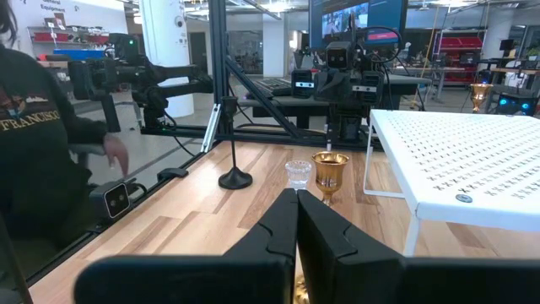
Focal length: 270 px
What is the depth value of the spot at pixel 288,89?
117.7 cm
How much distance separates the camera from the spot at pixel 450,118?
40.1 cm
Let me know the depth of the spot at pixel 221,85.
77.0 cm
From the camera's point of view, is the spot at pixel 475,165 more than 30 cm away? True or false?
false
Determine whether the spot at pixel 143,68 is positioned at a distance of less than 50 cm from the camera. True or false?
false
